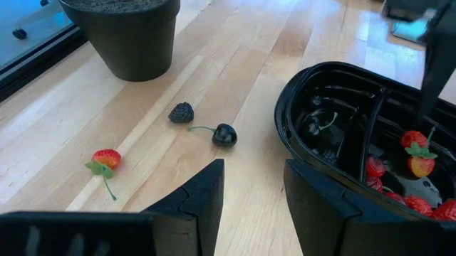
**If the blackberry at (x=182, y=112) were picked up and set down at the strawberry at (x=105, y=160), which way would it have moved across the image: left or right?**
left

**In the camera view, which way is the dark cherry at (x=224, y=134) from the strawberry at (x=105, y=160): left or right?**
right

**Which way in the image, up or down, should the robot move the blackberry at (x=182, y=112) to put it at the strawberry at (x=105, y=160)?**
down

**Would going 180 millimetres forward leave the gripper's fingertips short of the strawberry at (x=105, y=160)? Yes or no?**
no

